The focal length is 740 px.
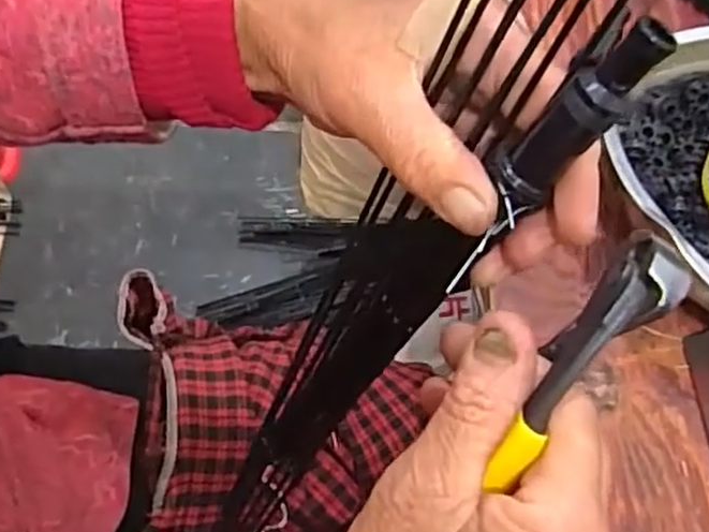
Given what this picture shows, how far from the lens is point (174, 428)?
1.732 feet

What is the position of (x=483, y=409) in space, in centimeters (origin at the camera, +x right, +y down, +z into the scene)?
(3.7, 4.1, 20.8)

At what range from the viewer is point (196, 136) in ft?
4.737

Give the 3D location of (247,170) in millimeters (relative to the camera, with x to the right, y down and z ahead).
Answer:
(-199, -177, 1390)

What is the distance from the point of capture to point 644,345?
0.424 m

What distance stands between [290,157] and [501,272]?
1157 millimetres

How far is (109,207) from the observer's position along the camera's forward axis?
130.1 cm

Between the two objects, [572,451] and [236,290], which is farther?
[236,290]

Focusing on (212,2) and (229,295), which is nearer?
(212,2)

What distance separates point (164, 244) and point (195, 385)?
2.517ft

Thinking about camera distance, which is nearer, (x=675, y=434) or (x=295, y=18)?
(x=295, y=18)

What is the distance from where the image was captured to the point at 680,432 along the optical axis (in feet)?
1.329

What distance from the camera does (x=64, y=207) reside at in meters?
1.294

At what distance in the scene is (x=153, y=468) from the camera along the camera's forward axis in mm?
512

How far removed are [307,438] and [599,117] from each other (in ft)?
0.768

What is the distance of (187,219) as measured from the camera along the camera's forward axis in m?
1.319

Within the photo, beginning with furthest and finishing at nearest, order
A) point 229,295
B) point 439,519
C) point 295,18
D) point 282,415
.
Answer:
1. point 229,295
2. point 282,415
3. point 295,18
4. point 439,519

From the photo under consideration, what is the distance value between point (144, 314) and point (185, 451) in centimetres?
17.2

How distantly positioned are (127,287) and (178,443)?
6.65 inches

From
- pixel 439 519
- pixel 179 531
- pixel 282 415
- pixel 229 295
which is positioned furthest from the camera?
pixel 229 295

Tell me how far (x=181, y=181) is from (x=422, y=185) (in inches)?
47.24

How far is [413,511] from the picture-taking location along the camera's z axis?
19.7 centimetres

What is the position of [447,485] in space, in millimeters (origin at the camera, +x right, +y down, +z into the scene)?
(26, 61, 200)
